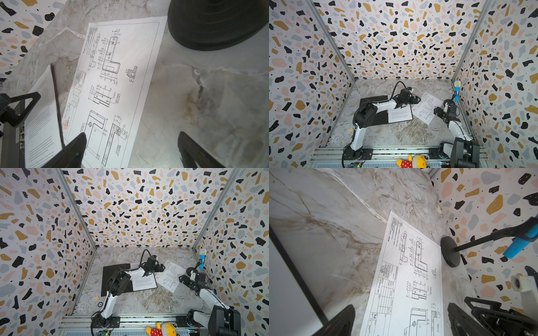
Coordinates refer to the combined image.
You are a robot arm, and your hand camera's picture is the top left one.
Along the approach direction, how far is the red stamp at (66, 124) past the fingertips? No need to be exact.
Answer: 107 mm
Side of the red stamp at (66, 124) with respect to the end effector: left or right?
Answer: left
